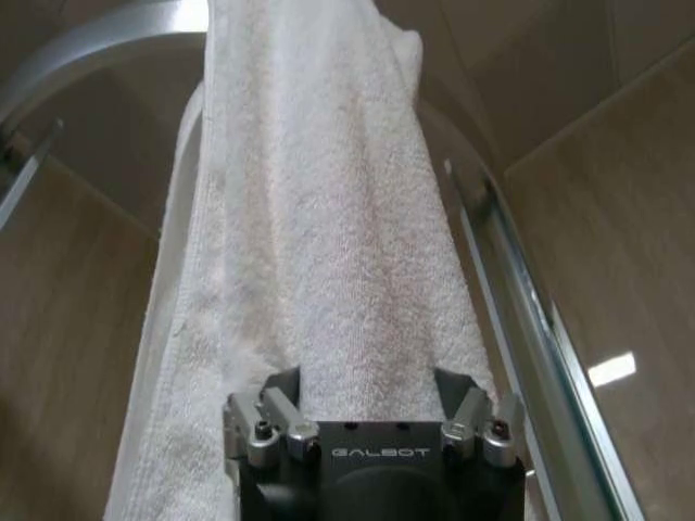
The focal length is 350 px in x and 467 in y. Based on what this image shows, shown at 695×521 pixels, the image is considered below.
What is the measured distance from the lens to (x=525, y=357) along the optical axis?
39.6cm

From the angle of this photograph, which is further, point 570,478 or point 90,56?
point 90,56

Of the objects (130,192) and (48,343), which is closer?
(48,343)

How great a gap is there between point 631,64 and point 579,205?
0.921ft

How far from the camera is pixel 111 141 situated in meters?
0.849

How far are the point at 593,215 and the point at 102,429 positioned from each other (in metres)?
1.184

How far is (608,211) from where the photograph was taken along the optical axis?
32.35 inches

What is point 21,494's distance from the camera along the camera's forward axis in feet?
2.102

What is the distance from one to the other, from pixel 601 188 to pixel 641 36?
0.885 feet

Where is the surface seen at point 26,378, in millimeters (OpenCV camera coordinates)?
(-646, 170, 699)

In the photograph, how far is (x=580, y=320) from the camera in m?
0.772

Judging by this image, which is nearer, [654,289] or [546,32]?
[654,289]

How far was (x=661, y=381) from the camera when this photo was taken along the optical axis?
63.6 cm

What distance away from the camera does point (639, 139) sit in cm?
83.6

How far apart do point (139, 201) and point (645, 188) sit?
1249mm

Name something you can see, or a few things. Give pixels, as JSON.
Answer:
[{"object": "white towel", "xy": [315, 240]}]

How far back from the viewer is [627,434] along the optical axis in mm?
640

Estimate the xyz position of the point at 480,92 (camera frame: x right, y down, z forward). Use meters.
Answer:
(0.317, -0.317, 0.869)
